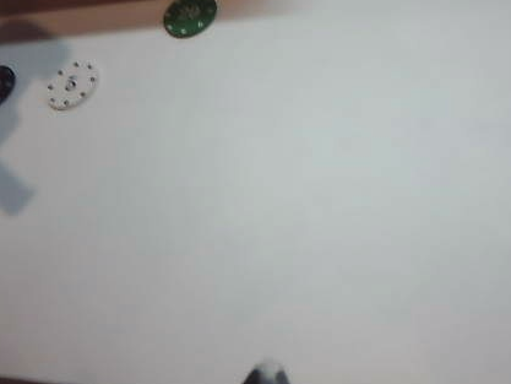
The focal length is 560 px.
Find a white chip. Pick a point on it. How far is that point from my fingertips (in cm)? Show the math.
Where the fingertips would meet: at (267, 372), depth ≈ 9.6 cm
White chip: at (74, 84), depth ≈ 37.8 cm
Forward = object depth − fingertip depth = 37.8 − 9.6 = 28.2 cm
Right of the fingertips ≈ -15.7 cm
Down from the fingertips ≈ -8.5 cm
Total distance = √(forward² + right² + down²) = √(28.2² + (-15.7)² + (-8.5)²) = 33.4 cm
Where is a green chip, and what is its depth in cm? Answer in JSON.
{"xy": [194, 10], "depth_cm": 38.2}
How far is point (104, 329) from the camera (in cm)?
28.4
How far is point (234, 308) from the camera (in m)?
0.272
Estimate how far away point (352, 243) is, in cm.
27.3
